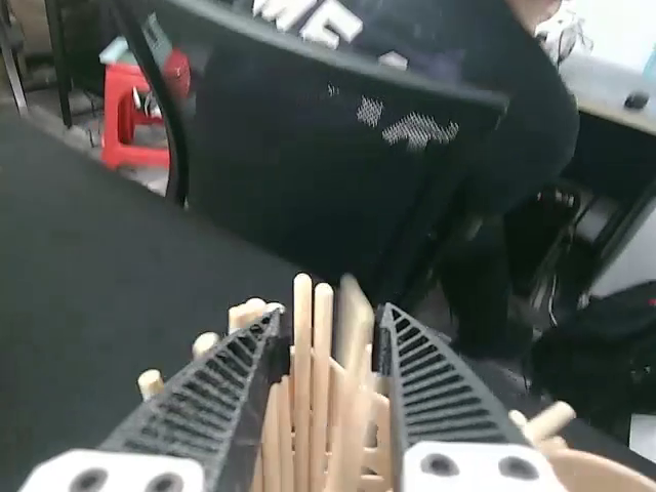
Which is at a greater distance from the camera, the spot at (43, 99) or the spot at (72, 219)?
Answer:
the spot at (43, 99)
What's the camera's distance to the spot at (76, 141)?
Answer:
176.6 cm
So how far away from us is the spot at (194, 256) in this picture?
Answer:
40.0 cm
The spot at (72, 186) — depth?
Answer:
44.9 cm
